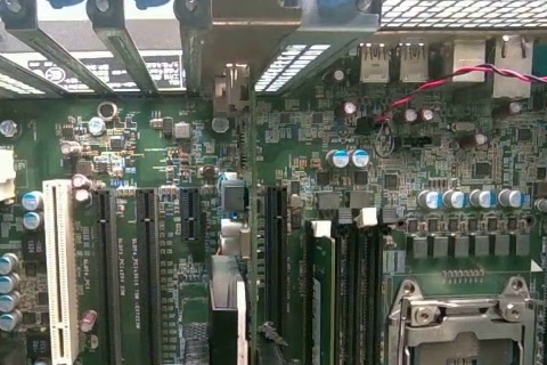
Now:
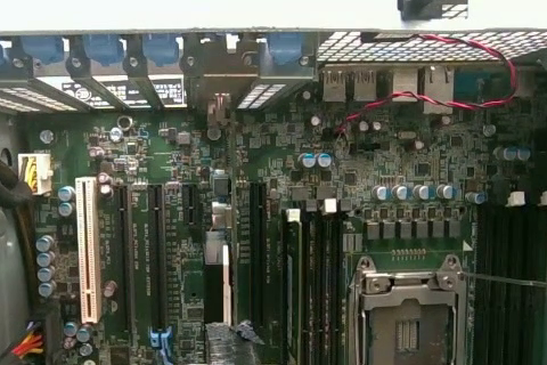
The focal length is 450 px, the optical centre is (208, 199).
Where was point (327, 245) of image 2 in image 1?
[363, 265]
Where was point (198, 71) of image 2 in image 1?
[204, 19]
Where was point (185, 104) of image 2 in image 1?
[183, 87]
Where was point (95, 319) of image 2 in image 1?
[69, 360]
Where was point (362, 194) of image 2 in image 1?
[406, 201]
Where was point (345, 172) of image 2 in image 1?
[385, 174]
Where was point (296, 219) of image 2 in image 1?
[326, 233]
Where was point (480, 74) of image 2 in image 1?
out of view
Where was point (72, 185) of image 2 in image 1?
[40, 190]
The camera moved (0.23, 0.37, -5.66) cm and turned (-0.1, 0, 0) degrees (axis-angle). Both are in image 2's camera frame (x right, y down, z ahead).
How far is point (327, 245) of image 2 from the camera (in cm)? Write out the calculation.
Same point in image 1: (363, 265)
Lens distortion: small
Corrected for the turn = (363, 265) rotated by (0.1, 0, 0) degrees = (363, 264)
Parallax in x = 363 - 327 = 36 px
Pixels from centre = 363 - 208 = 155 px
Depth = (focal length · move right - pixels from centre · move ahead) / parallax = (450 · 0.23 - 155 · (-5.66)) / 36 = (103.5 - (-877.3)) / 36 = 980.8 / 36 = 27.2 cm
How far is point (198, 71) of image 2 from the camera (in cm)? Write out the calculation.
Same point in image 1: (204, 19)
Lens distortion: small
Corrected for the turn = (204, 19) rotated by (0.1, 0, 0) degrees = (204, 18)
Parallax in y = 18 - 71 = -53 px
Pixels from centre = 18 - 199 = -181 px
Depth = (focal length · move down - pixels from centre · move ahead) / parallax = (450 · 0.37 - (-181) · (-5.66)) / (-53) = (166.5 - 1024.46) / (-53) = -857.96 / (-53) = 16.2 cm
